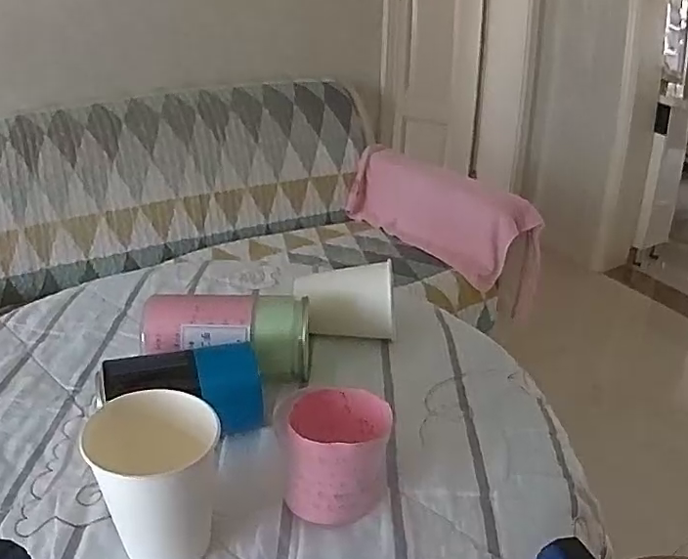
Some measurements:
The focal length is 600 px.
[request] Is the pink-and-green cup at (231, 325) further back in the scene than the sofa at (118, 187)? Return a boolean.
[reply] false
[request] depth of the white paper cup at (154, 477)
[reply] 0.26 metres
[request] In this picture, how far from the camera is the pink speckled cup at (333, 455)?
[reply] 0.32 metres
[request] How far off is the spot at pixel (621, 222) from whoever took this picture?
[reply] 2.65 metres
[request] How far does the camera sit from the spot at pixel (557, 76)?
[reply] 2.58 metres
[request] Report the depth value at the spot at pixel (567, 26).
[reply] 2.47 metres
